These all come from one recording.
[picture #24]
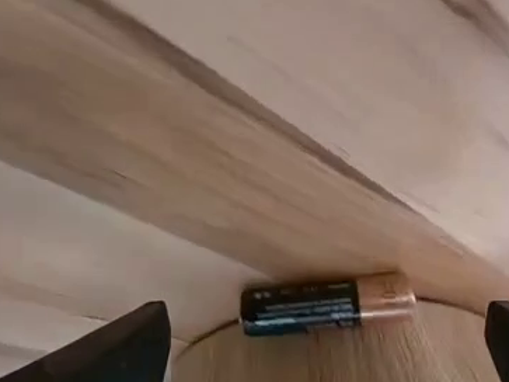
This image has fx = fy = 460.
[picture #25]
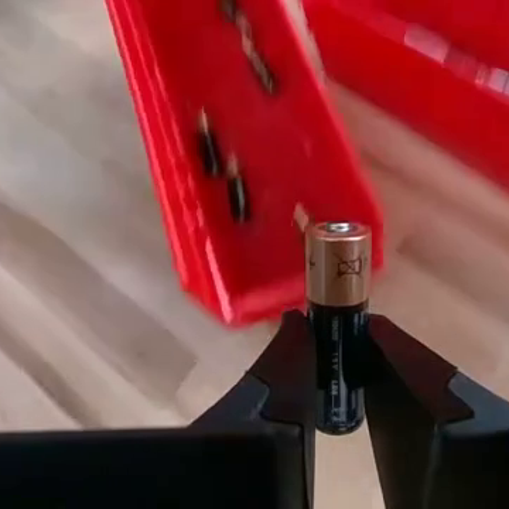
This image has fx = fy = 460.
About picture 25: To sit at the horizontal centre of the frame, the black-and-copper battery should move left.
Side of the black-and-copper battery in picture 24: right.
